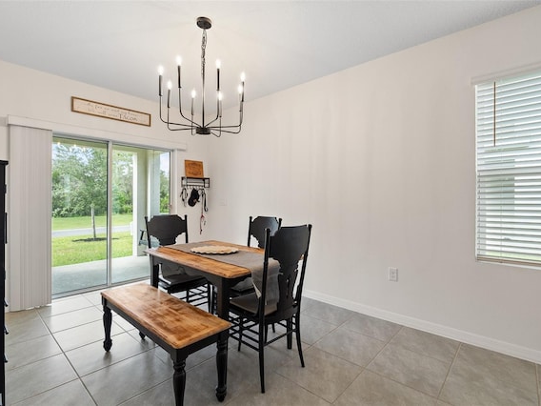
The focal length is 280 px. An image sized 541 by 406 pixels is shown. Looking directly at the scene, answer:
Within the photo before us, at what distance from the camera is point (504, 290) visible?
2.21 meters

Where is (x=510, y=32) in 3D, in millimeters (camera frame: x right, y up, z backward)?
(1912, 1351, -2177)

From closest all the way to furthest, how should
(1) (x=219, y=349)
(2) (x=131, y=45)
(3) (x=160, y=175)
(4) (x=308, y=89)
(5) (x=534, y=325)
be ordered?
(1) (x=219, y=349), (5) (x=534, y=325), (2) (x=131, y=45), (4) (x=308, y=89), (3) (x=160, y=175)

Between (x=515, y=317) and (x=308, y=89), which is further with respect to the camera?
(x=308, y=89)

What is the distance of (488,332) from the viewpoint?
7.45ft

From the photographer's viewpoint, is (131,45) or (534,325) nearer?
(534,325)

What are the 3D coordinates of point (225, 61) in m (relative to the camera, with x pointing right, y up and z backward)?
(-0.48, 1.50, -2.98)

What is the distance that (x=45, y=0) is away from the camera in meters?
2.10

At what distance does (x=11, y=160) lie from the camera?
10.00ft

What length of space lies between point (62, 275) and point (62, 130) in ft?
6.03

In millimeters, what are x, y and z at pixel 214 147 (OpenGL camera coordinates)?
(-946, 953, -4802)

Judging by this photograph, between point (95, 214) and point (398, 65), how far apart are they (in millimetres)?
4095

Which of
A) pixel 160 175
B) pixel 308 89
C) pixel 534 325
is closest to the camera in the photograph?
pixel 534 325

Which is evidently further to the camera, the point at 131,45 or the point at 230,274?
the point at 131,45

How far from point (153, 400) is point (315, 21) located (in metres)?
2.94

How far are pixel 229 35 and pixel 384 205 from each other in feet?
7.19

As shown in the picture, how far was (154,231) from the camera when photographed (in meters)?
2.93

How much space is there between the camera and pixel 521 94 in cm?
219

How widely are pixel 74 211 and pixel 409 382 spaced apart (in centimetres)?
405

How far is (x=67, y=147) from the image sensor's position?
3605 mm

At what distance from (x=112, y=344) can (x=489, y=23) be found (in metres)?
4.09

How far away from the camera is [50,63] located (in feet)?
10.1

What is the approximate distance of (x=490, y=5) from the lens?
2068 mm
